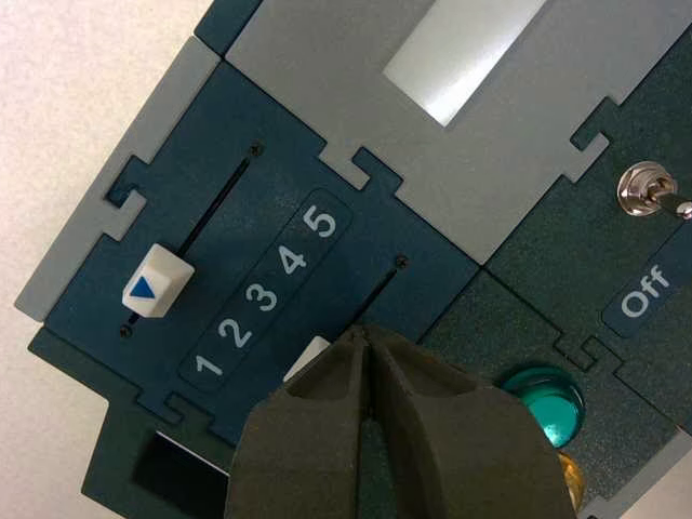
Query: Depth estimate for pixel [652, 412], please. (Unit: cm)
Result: 16.7 centimeters
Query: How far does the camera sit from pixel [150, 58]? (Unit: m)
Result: 0.207 meters
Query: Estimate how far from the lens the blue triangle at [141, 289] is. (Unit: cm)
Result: 12.9 centimeters
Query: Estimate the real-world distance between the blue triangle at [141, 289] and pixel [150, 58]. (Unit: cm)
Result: 12.9 centimeters
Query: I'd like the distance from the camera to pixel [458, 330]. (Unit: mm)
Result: 154 millimeters
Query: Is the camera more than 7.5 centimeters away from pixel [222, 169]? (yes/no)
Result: Yes
